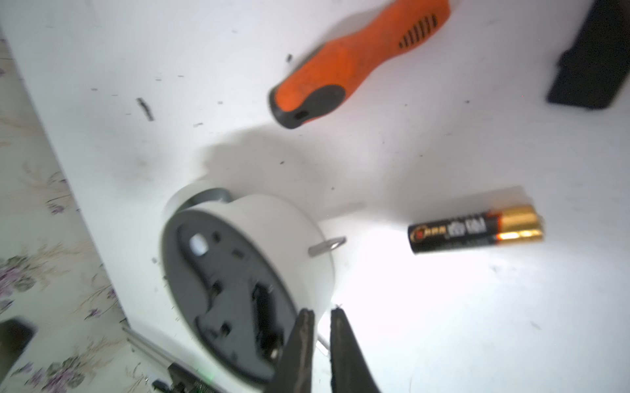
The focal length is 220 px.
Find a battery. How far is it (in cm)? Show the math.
Position in the image: (476, 231)
Opposite edges: (472, 214), (477, 246)
Size in the image = √((477 − 472)² + (246 − 214)²) = 32 px
Actual size ≈ 1.3 cm
Depth = focal length × actual size / size in the image = 220 × 1.3 / 32 = 8.9 cm
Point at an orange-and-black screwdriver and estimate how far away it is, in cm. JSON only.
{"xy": [355, 61], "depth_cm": 8.8}
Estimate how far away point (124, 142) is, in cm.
24.0
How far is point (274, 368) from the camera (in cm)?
12.4
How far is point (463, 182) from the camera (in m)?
0.098
